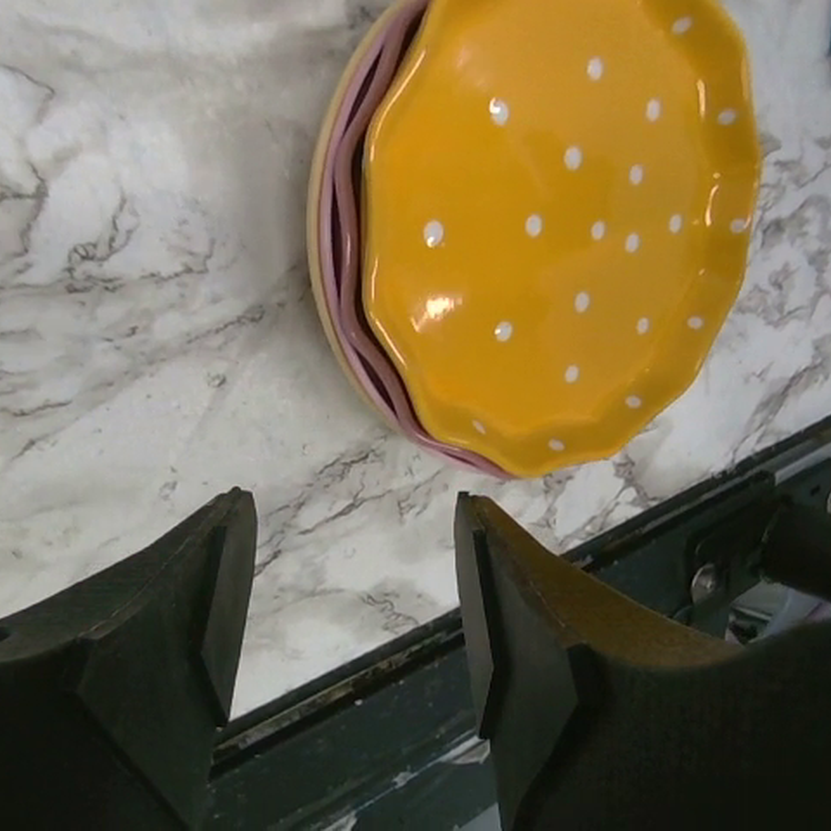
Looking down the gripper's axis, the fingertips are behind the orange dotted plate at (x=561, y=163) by 156 millimetres.
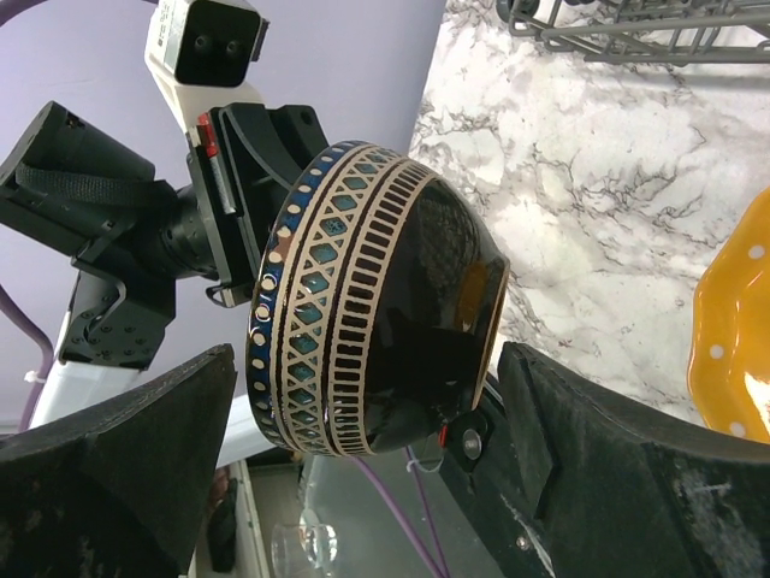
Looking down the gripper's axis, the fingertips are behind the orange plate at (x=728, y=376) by 38 millimetres.
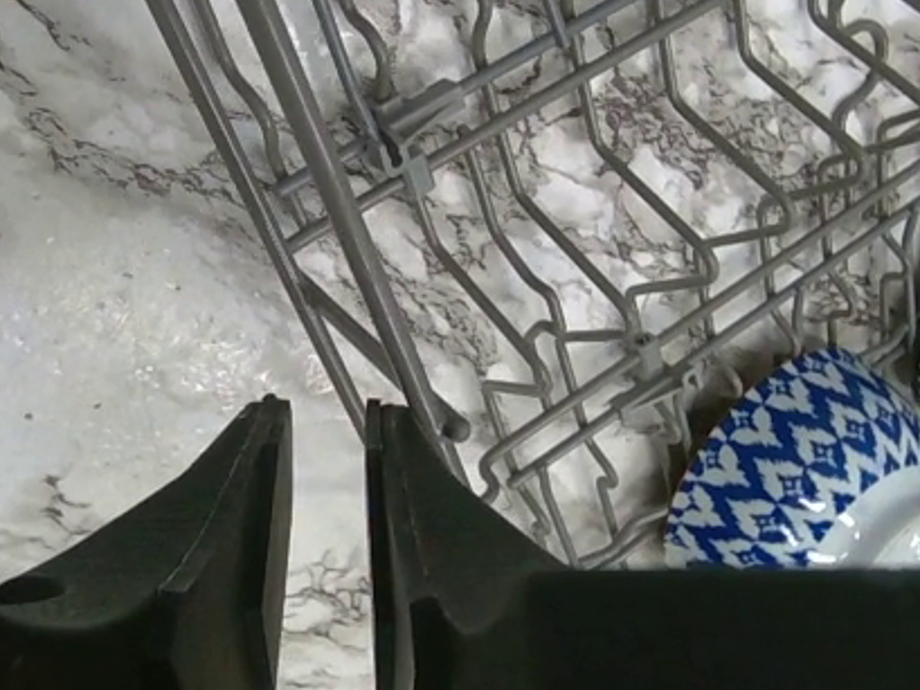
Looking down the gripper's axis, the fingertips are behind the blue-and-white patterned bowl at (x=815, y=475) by 67 millimetres.
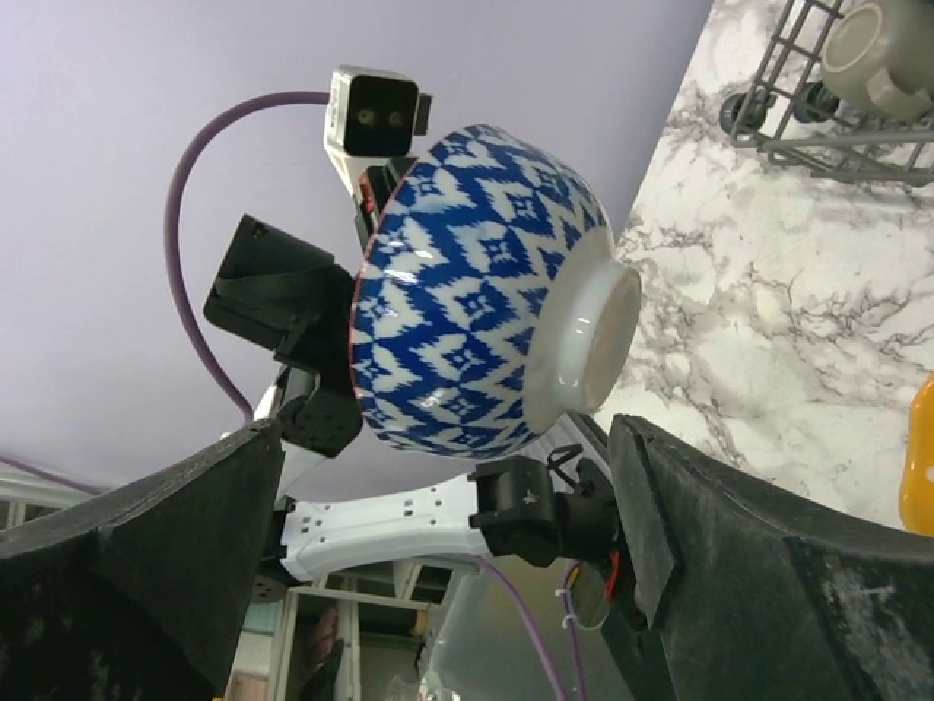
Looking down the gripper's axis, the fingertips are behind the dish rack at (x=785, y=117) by 310 millimetres.
